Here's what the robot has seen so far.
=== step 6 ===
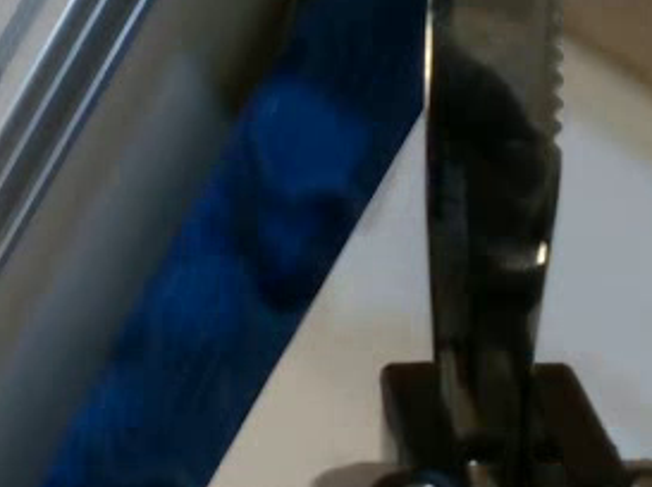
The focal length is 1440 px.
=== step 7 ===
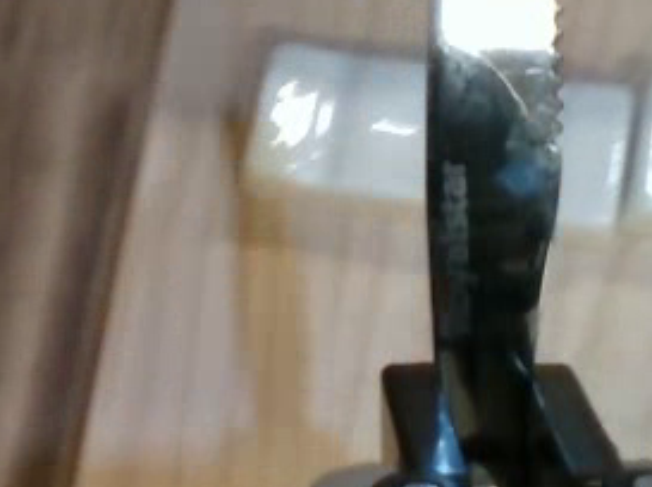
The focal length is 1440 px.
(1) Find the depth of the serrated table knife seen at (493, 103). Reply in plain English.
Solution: The estimated depth of the serrated table knife seen at (493, 103) from the camera is 6 in.
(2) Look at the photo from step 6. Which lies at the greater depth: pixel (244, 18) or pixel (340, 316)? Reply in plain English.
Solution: Of pixel (244, 18) and pixel (340, 316), the camera is farther from pixel (244, 18).
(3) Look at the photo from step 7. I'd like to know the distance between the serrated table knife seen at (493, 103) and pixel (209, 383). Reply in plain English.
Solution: In the real scene, the serrated table knife seen at (493, 103) and pixel (209, 383) are separated by 11 in, point to point.
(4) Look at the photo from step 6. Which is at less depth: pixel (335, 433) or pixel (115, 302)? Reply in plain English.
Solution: From the camera's viewpoint, the closer of pixel (335, 433) and pixel (115, 302) is pixel (335, 433).
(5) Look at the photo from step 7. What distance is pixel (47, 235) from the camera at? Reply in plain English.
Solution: The z-distance from the camera to pixel (47, 235) is 13 in.
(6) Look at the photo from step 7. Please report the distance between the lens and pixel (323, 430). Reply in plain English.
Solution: The z-distance from the camera to pixel (323, 430) is 16 in.
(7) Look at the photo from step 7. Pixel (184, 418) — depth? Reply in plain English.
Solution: Seen from the camera, pixel (184, 418) lies at a depth of 17 in.
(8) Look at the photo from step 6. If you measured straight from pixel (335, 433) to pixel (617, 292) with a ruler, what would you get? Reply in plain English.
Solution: A string stretched from pixel (335, 433) to pixel (617, 292) would measure 4 in.
